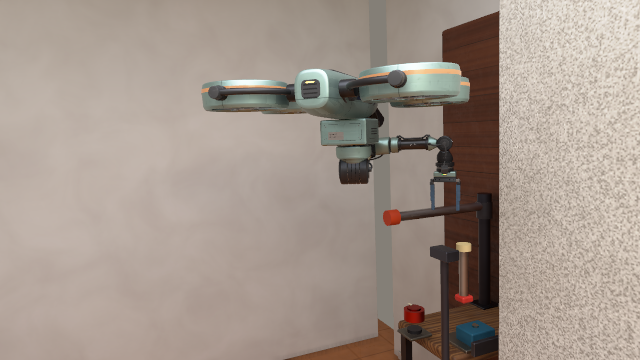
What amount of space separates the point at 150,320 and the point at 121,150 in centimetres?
113.2

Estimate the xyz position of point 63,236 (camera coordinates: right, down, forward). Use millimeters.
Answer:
(-1560, 344, 2707)

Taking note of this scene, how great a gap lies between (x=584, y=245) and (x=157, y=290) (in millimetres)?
2562

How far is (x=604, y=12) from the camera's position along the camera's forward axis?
109.9cm

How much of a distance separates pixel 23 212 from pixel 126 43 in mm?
1179

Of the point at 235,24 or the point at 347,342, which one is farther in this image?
the point at 347,342

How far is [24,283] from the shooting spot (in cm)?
264.7

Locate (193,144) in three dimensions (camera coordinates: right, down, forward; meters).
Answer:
(-0.842, -0.236, 2.962)

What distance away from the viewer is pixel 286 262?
129.49 inches

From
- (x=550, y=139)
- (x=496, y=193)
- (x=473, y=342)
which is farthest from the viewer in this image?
(x=496, y=193)

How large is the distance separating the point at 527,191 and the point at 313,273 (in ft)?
7.353

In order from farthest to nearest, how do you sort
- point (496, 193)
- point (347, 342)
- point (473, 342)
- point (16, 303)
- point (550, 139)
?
point (347, 342), point (16, 303), point (496, 193), point (473, 342), point (550, 139)

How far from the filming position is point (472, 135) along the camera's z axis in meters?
2.295

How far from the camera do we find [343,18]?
10.857 feet

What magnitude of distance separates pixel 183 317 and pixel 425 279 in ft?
5.409

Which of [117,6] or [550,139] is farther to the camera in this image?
[117,6]

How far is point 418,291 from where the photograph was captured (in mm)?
3006

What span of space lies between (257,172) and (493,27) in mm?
1768

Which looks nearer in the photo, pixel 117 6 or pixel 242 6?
pixel 117 6

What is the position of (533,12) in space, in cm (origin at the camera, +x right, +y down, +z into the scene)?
(61.8, -48.5, 128.8)

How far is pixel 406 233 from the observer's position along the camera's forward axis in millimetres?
3085

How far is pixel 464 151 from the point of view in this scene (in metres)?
2.360

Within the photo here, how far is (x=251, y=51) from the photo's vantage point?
3.062 metres
